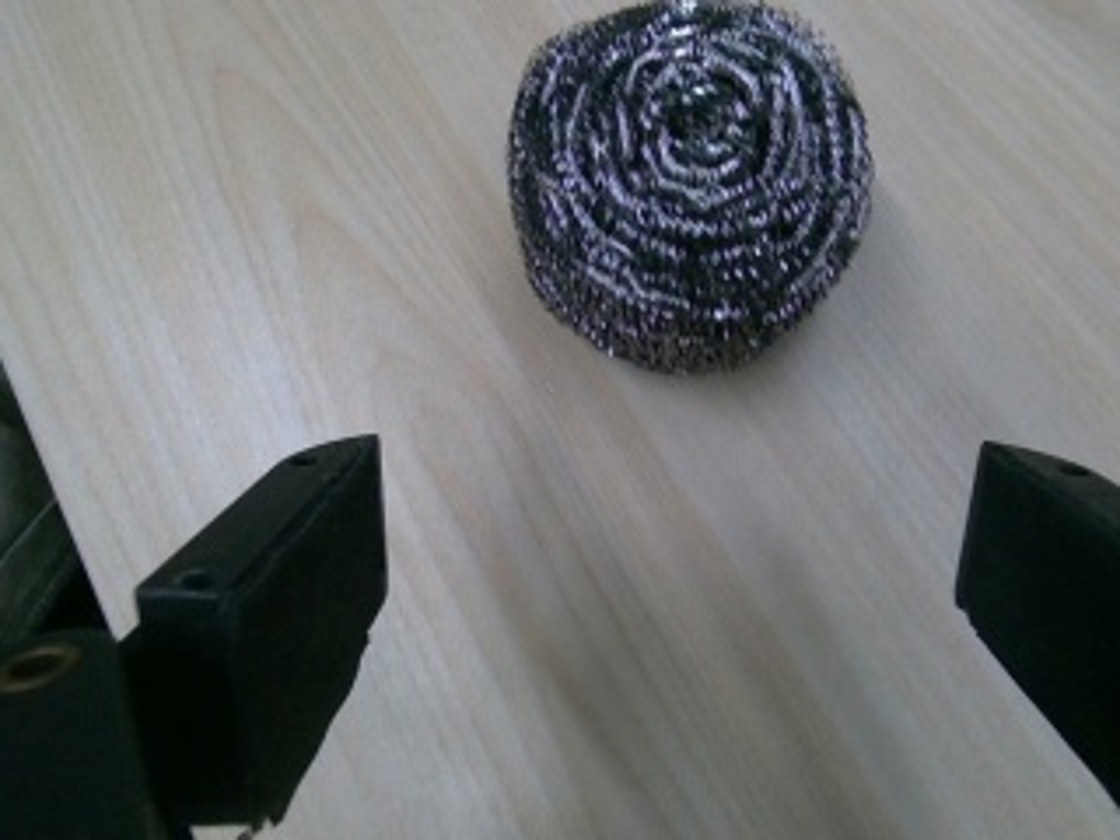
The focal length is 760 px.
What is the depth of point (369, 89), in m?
0.167
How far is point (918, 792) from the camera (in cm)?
12.8
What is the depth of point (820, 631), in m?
0.135
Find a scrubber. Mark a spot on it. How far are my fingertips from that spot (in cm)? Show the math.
Where the fingertips would meet: pixel (657, 463), depth ≈ 11.2 cm
Scrubber: pixel (691, 180), depth ≈ 11.7 cm
Ahead = object depth − fingertip depth = 11.7 − 11.2 = 0.5 cm
Right of the fingertips ≈ 0.6 cm
Down from the fingertips ≈ -4.3 cm
Straight-line distance = √(ahead² + right² + down²) = √(0.5² + 0.6² + (-4.3)²) = 4.4 cm
